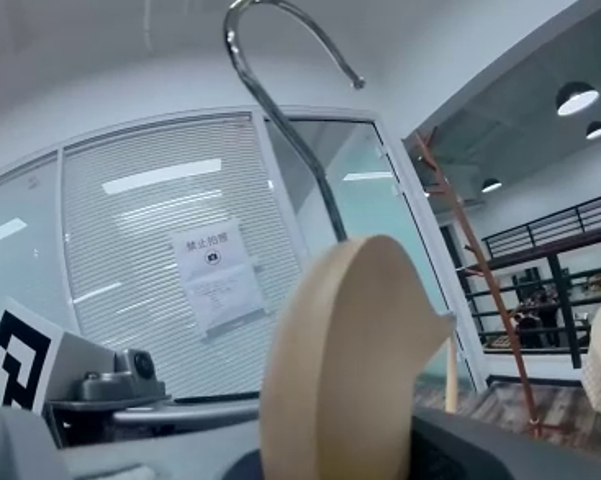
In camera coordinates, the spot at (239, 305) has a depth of 3.9 feet.
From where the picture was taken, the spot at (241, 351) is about 3.7 feet away.
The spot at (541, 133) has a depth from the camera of 12.9 feet.
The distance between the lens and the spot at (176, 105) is 4.6 feet.
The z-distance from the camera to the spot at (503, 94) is 10.8 feet.
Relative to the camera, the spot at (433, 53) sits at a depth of 4.8 feet.
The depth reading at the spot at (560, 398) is 2.5 feet.
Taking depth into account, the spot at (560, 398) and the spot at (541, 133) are 20.6 feet apart.
